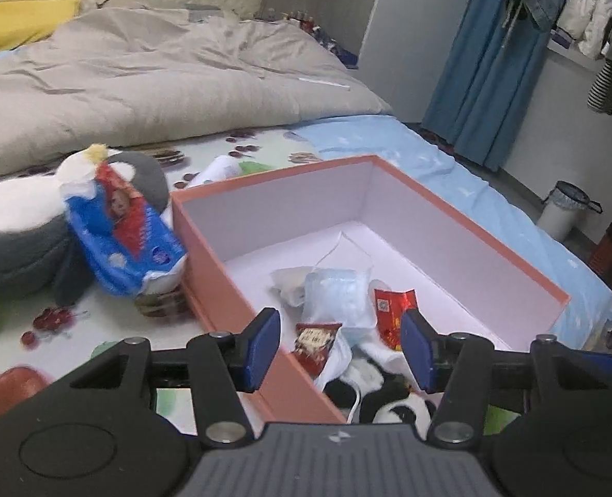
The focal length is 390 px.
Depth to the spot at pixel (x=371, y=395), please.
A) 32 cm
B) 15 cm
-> A
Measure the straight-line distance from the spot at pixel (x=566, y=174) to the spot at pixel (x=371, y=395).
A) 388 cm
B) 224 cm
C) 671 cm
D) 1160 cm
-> B
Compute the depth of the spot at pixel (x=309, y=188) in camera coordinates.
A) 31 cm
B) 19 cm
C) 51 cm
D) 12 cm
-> C
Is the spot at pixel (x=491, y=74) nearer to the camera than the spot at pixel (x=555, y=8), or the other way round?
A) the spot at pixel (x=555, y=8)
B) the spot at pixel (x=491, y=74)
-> A
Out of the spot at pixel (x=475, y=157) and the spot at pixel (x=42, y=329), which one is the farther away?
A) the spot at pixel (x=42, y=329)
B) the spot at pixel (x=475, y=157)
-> B
